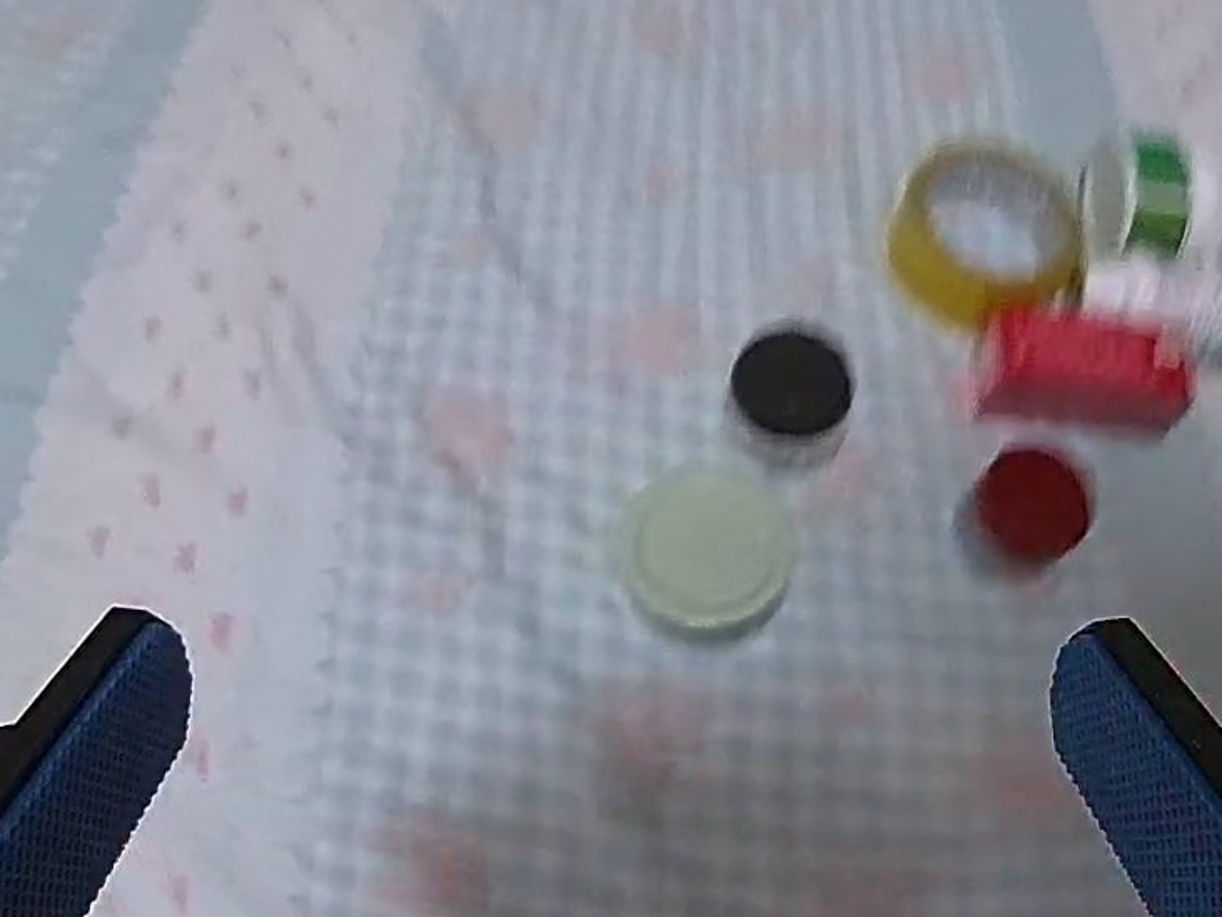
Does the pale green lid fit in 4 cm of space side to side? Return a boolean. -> false
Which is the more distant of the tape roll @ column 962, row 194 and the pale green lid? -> The tape roll, I'd say.
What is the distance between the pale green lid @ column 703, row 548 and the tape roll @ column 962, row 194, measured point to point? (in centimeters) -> It's about 25.4 cm.
